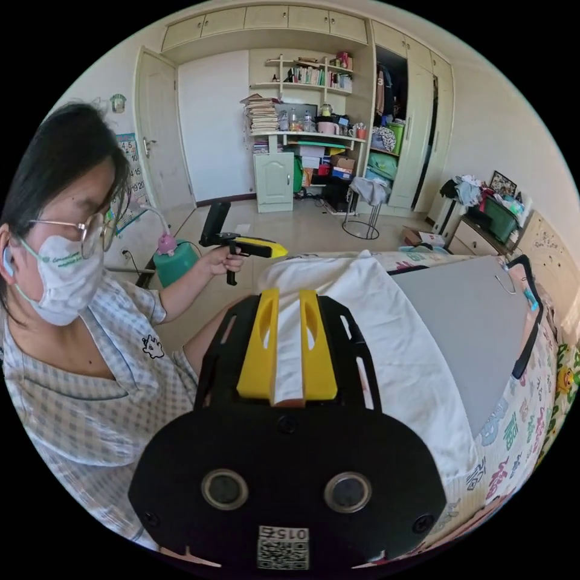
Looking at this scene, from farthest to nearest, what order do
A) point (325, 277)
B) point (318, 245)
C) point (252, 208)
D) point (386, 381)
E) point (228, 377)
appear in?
point (252, 208), point (318, 245), point (325, 277), point (386, 381), point (228, 377)

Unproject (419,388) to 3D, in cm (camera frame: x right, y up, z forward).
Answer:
(18.9, -13.5, 18.0)

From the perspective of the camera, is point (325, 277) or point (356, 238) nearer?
point (325, 277)

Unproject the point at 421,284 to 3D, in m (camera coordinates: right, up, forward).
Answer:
(0.320, 0.022, 0.337)

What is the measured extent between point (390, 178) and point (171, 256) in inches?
86.64

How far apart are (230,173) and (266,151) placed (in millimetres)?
692

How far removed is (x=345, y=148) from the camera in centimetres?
130.4

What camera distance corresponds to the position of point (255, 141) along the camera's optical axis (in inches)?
49.12

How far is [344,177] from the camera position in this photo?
1492mm

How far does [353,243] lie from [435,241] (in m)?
0.801

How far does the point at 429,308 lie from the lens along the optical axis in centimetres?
29.3

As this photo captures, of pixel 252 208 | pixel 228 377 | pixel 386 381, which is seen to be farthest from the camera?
pixel 252 208

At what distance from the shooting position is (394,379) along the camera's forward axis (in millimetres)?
192

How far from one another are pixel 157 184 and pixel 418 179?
278.7cm

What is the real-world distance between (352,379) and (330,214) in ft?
6.308

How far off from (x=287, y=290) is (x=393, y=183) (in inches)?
83.81

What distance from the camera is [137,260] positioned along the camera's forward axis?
93.0 centimetres

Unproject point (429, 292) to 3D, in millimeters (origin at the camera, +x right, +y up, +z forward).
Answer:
(333, 5, 323)

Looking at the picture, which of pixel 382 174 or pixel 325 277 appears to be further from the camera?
pixel 382 174

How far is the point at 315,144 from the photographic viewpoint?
124.2 centimetres

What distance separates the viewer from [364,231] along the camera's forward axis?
4.875 ft

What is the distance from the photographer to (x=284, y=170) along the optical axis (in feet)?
4.574

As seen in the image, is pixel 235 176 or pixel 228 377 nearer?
pixel 228 377
